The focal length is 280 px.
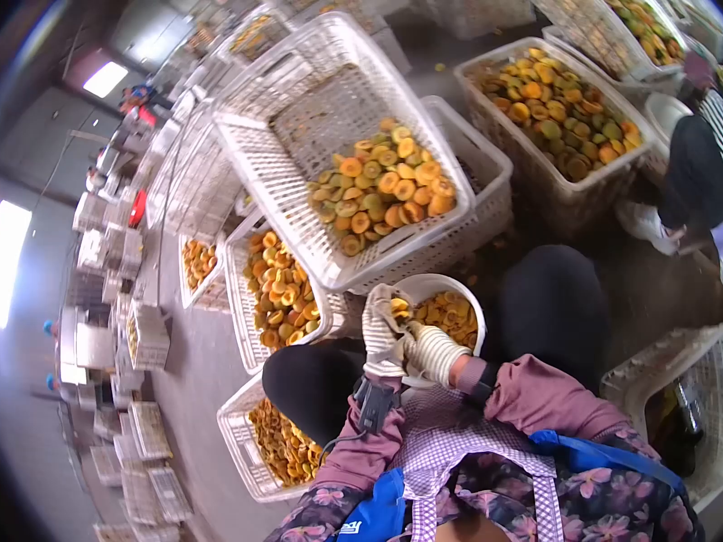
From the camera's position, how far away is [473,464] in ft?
0.741

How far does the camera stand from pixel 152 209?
909 mm

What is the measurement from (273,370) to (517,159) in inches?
30.92

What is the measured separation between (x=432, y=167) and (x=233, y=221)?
36.96 inches

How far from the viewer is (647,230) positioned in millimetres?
452

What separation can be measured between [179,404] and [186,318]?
65.8 cm

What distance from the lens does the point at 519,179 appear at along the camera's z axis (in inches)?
27.42

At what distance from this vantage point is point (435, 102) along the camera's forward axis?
2.031ft

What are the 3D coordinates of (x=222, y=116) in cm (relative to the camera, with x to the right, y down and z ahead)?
(-31.9, -34.1, 49.0)

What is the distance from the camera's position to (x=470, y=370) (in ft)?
1.110

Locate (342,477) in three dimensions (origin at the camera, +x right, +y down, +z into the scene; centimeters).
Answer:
(-3.4, 29.0, 31.1)

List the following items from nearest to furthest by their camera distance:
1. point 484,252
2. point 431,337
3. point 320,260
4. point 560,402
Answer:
point 560,402, point 431,337, point 320,260, point 484,252

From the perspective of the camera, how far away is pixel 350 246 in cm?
73.6

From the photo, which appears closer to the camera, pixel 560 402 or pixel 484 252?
pixel 560 402

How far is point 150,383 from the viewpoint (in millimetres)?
2037

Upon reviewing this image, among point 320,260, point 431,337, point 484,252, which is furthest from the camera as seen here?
point 484,252

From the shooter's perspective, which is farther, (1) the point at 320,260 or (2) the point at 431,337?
(1) the point at 320,260

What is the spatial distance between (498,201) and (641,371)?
0.570 m

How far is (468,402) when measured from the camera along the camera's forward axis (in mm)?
381

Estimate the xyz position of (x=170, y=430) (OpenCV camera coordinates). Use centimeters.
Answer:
(-159.1, 125.6, 156.4)

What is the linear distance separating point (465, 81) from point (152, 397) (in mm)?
3197

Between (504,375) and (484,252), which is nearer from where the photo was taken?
(504,375)

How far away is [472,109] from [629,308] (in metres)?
0.768
